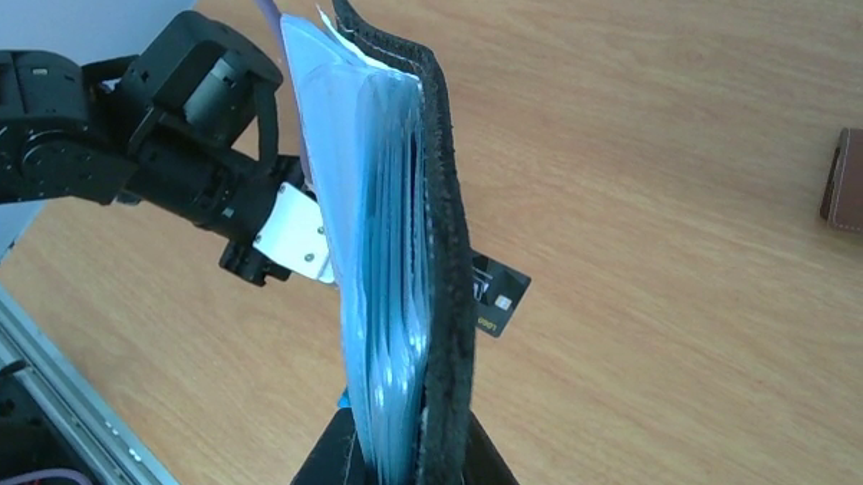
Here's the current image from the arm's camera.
In the wrist camera image, does the black card need to be moved right or left to be at the dark brown wallet?
=> right
Is 20 cm forward too far, in the sense that the gripper's fingertips would go past the black card? (yes/no)
=> No
To head to the dark brown wallet, should the black card move down or up in the image?
=> up
